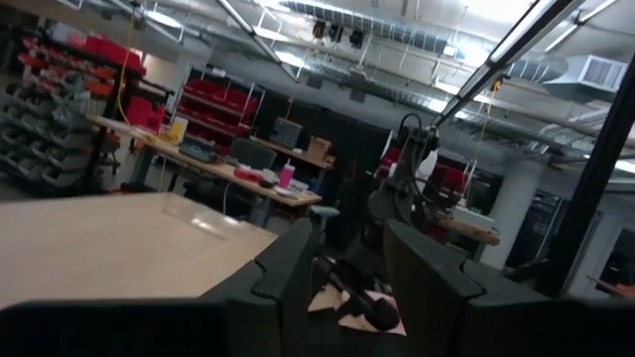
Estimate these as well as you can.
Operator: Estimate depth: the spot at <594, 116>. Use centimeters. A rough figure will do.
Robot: 388 centimeters
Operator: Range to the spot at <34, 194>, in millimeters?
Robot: 2811 millimeters
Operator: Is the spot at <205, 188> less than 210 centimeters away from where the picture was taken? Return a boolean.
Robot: false
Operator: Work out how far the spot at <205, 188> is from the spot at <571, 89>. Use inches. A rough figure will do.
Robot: 151 inches
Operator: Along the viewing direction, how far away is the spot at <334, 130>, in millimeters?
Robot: 4730 millimeters
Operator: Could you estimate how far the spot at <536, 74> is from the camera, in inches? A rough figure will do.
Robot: 133 inches
